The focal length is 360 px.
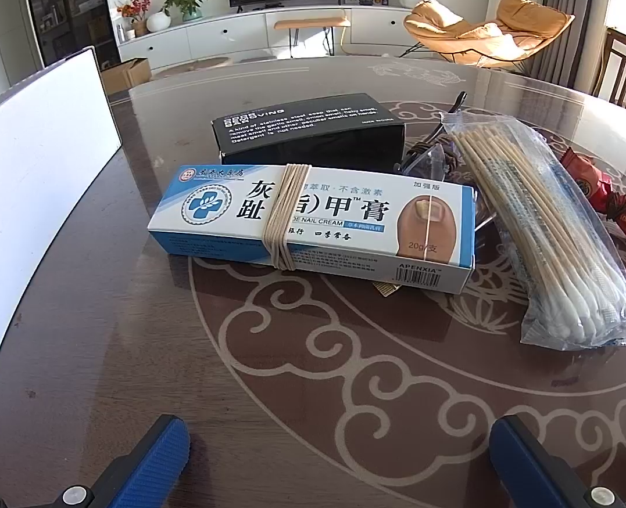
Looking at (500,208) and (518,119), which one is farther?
(518,119)

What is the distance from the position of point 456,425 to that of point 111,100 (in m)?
0.56

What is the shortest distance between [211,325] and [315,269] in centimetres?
4.9

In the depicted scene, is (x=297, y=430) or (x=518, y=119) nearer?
(x=297, y=430)

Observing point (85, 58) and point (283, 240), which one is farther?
point (85, 58)

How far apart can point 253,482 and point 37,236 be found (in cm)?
20.0

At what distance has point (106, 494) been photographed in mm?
59

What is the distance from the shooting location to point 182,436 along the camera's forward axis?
0.328 ft

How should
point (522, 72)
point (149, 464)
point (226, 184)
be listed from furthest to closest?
point (522, 72), point (226, 184), point (149, 464)

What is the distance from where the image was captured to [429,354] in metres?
0.13

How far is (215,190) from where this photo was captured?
0.16 meters

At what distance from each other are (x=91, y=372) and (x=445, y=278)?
0.500 feet

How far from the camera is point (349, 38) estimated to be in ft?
7.53

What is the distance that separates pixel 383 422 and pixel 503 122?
174mm

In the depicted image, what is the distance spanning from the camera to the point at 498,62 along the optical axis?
1.49 m

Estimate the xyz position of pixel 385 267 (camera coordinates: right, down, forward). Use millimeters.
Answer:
(28, 5, 136)

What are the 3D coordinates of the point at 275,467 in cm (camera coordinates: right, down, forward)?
(-1.3, 6.8, 10.0)

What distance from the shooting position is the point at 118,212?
210 millimetres

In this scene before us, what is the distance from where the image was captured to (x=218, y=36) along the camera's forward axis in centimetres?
227.1

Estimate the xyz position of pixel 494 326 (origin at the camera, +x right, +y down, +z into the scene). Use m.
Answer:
(0.075, 0.028, 0.133)

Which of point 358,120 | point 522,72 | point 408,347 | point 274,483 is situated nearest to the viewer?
point 274,483

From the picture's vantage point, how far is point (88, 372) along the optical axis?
128mm

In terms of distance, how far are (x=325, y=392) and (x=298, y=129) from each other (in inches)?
5.35
